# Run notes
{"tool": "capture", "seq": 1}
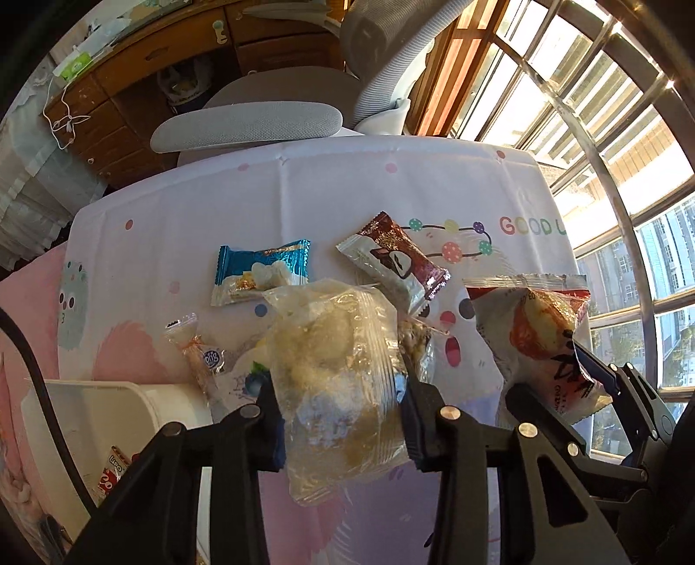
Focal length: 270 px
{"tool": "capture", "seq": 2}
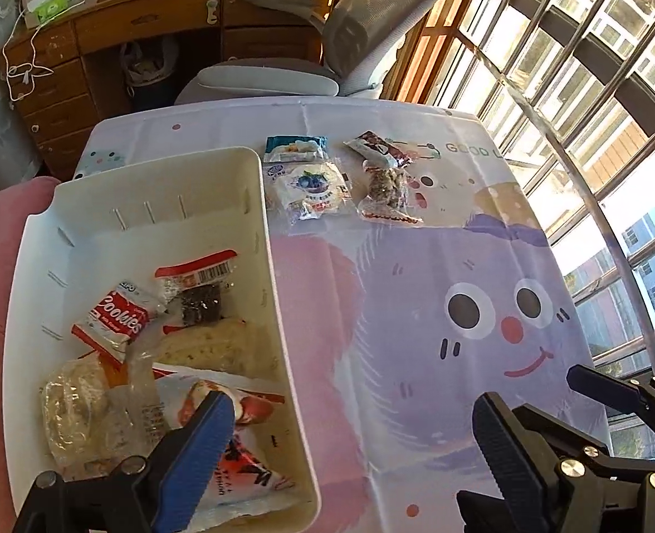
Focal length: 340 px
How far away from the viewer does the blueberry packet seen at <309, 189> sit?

Approximately 0.353 m.

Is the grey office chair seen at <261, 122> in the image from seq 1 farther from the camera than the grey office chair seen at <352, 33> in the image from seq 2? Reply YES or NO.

NO.

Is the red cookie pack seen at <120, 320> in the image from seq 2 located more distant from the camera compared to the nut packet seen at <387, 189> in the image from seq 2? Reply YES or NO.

NO.

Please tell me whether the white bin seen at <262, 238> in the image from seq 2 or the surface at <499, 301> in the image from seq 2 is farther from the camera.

The surface at <499, 301> in the image from seq 2.

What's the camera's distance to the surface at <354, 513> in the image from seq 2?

Approximately 0.238 m.

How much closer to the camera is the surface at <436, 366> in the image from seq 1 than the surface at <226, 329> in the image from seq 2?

0.075 m.

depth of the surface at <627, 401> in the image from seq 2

Approximately 0.134 m.

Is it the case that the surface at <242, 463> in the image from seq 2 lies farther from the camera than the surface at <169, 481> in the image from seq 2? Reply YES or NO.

YES.

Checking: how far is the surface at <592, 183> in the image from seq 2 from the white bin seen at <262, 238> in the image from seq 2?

Approximately 0.515 m.

